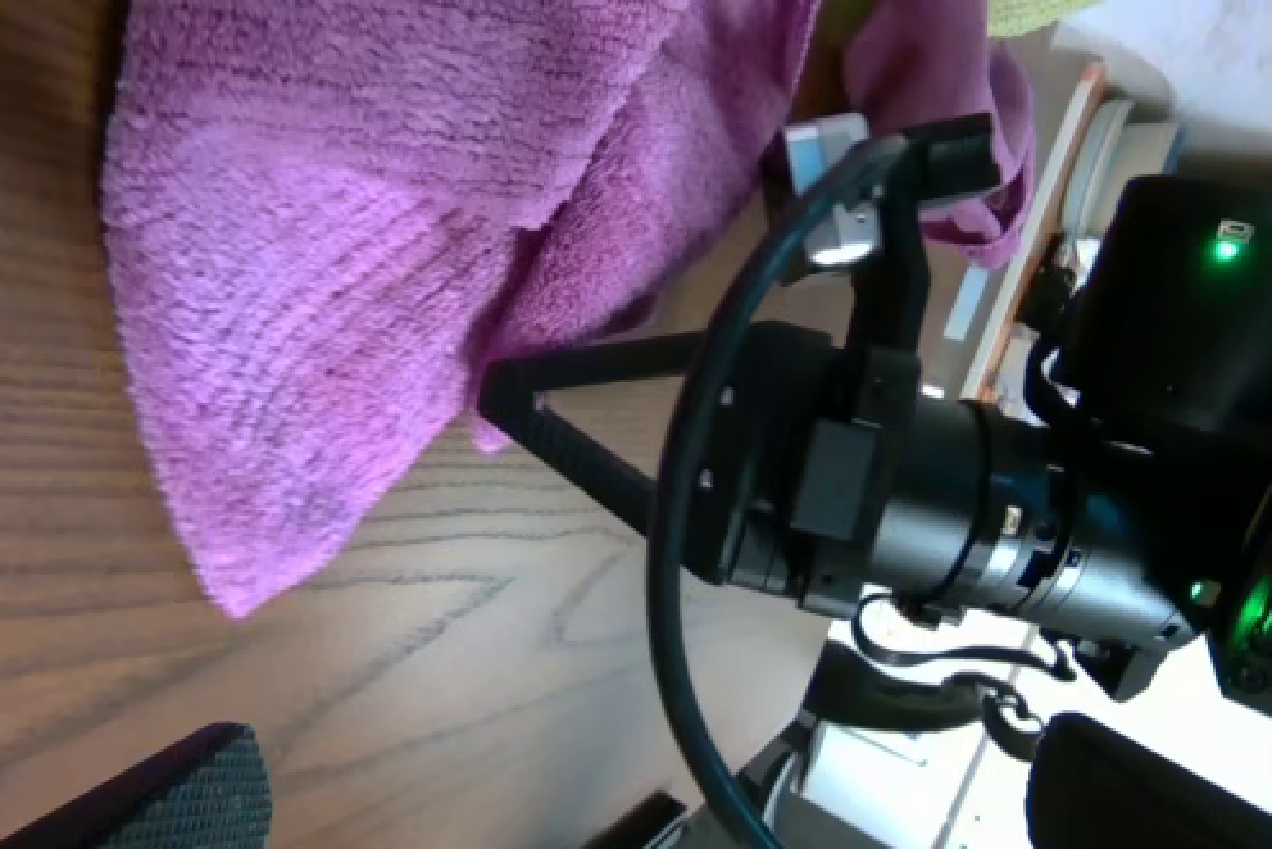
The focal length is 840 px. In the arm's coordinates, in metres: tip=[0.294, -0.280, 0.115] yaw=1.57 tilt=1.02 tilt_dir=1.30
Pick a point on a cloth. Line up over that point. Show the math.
Cloth: at (373, 283)
Where the gripper would land: (34, 402)
Gap right in the picture ≈ 0.071 m
Gap up in the picture ≈ -0.003 m
Picture right, in the arm's axes = (cos(yaw), sin(yaw)) = (cos(1.57), sin(1.57)) = (0.001, 1.000)
Picture up, in the arm's axes = (-sin(yaw), cos(yaw)) = (-1.000, 0.001)
Move = gap right × picture right + gap up × picture up = 0.071 × (0.001, 1.000) + (-0.003) × (-1.000, 0.001) = (0.003, 0.071) m
Goal = tip + move = (0.294, -0.280) + (0.003, 0.071) = (0.297, -0.209) m
Distance to move = √(0.003² + 0.071²) = 0.071 m
Lined up before the move (within 0.02 m)? 0.071 ≥ 0.02, so no
